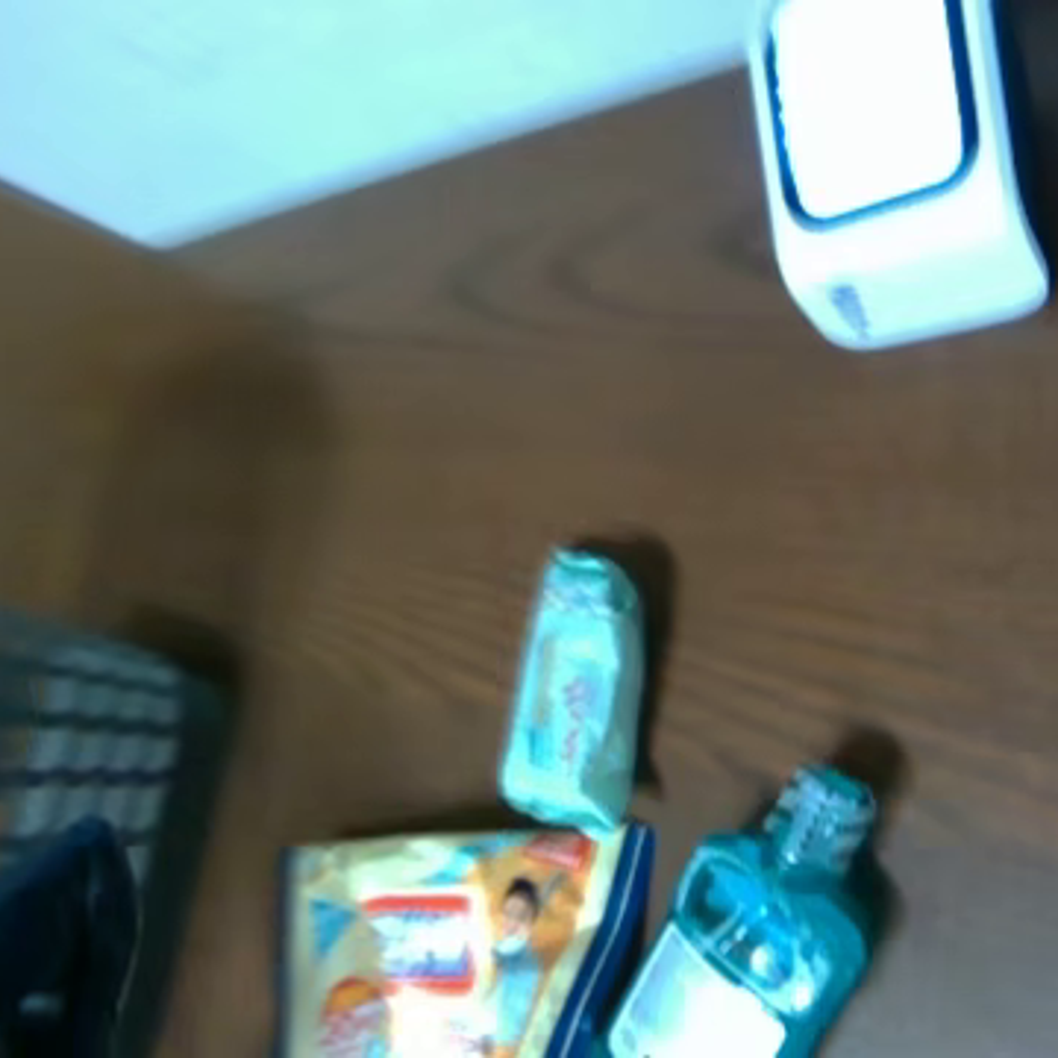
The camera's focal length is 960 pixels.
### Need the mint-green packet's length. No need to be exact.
12 centimetres

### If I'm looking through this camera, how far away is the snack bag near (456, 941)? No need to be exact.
42 centimetres

